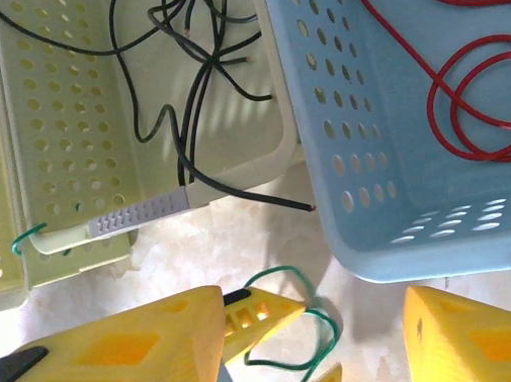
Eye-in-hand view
in the image, relative to the pale yellow perforated plastic basket @ column 70, row 169, is the blue basket @ column 411, row 211 left or right?
A. right
B. left
Answer: A
Is 15cm of forward travel too little to carry the fingertips to the point where they line up with the blue basket @ column 411, row 211?
A. Yes
B. No
Answer: B
